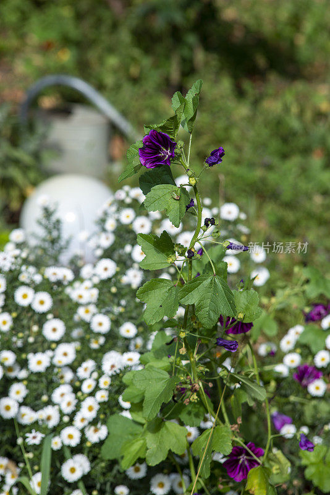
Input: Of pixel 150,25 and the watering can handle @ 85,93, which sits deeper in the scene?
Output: Pixel 150,25, I'd say.
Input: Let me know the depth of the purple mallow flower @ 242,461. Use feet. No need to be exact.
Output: It's about 3 ft away.
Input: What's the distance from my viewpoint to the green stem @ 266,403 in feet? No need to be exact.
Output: Approximately 4 ft.
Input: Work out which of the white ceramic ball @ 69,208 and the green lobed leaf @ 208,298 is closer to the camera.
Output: It's the green lobed leaf.
